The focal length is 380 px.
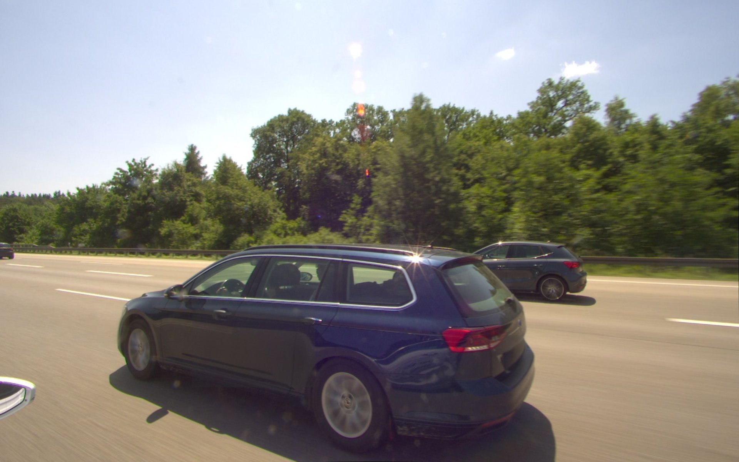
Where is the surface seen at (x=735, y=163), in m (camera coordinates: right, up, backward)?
(24.48, 4.83, -25.28)

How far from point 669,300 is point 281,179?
4881cm

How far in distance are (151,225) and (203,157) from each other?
2217 cm

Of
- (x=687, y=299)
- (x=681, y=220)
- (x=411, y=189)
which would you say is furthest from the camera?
(x=411, y=189)

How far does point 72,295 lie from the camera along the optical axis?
1066cm

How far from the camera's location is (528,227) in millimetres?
22567

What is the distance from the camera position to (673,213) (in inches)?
745

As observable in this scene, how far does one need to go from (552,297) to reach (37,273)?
21871 millimetres

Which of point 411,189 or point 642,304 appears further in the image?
point 411,189

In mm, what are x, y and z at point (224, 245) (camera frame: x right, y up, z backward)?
(-14696, -699, -38121)

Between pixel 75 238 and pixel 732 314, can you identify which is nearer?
pixel 732 314

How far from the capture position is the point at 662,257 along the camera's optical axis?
1813 centimetres

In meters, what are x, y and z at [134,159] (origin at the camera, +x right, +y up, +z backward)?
(-33.80, 10.84, -54.19)

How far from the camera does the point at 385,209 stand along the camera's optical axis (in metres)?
27.0

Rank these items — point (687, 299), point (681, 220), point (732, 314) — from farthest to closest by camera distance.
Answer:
point (681, 220)
point (687, 299)
point (732, 314)

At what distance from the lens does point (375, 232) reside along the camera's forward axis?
27.4m

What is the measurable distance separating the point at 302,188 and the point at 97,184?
38.3m

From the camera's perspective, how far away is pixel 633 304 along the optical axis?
8830 mm

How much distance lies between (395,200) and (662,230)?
1720 centimetres

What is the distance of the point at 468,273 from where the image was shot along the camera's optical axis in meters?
2.45

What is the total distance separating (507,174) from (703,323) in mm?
30607

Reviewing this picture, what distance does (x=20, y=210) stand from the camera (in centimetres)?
7027
